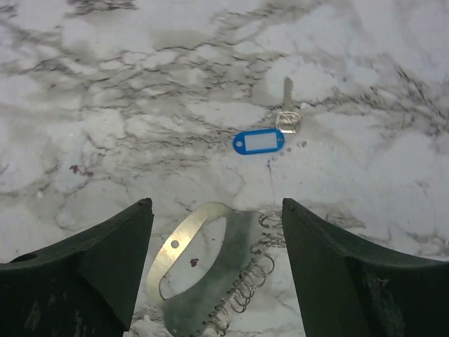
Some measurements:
- Identify the small key and give its position relative to the camera as x, y, z in cm, using the axes x right, y down, z forward.
= 5.9, -4.6, 26.2
- The camera defines the axes x right, y down, z forward. What's the position of the blue tag relative to it in cm?
= 3.6, -2.8, 26.2
